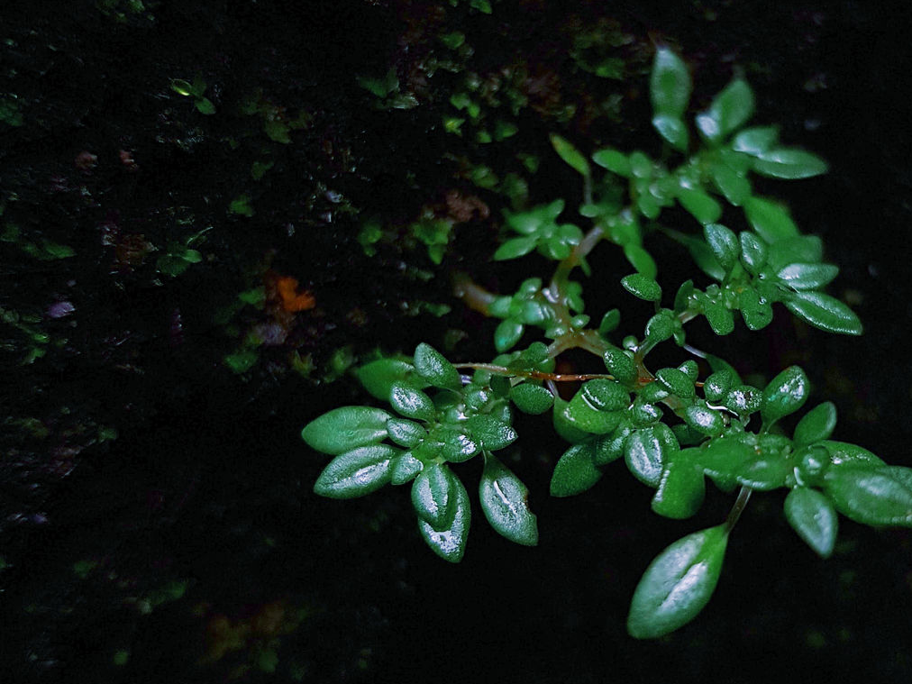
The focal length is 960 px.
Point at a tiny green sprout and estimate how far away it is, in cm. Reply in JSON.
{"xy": [643, 369], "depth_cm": 7.2}
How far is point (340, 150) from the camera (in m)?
0.075
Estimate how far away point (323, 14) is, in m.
0.071
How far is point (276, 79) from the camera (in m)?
0.071
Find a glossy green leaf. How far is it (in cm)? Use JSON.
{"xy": [888, 495], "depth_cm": 5.9}
